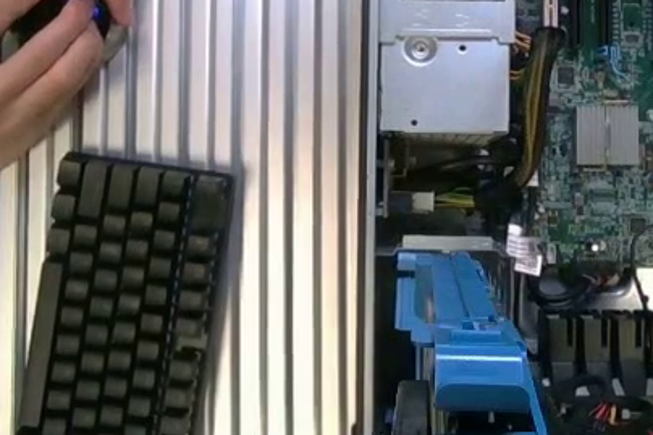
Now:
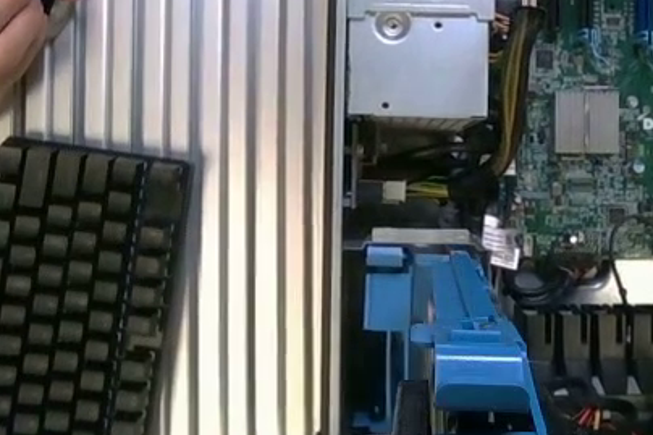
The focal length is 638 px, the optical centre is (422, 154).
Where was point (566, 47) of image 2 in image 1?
[587, 64]
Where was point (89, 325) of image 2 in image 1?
[141, 327]
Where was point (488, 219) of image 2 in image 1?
[512, 227]
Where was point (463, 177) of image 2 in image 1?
[488, 188]
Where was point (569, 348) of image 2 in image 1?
[590, 351]
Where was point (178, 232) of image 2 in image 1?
[222, 239]
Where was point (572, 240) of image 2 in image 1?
[594, 248]
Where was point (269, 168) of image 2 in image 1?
[305, 181]
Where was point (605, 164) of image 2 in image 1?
[626, 175]
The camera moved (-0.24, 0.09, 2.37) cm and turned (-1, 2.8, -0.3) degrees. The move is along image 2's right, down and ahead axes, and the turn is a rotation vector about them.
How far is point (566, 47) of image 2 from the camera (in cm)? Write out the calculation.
Same point in image 1: (587, 64)
Lens distortion: small
Without the rotation = (587, 64) rotated by (1, -2.8, 0.3) degrees = (555, 54)
Parallax in x = 555 - 566 = -11 px
Pixels from centre = 555 - 422 = 133 px
Depth = (focal length * move right - pixels from centre * move ahead) / parallax = (638 * (-0.24) - 133 * 2.37) / (-11) = (-153.12 - 315.21) / (-11) = -468.33 / (-11) = 42.6 cm
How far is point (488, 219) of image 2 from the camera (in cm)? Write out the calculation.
Same point in image 1: (512, 227)
Lens distortion: small
Without the rotation = (512, 227) rotated by (1, -2.8, 0.3) degrees = (480, 216)
Parallax in x = 480 - 488 = -8 px, too small to triangulate
Depth by eye ~ 36.9 cm
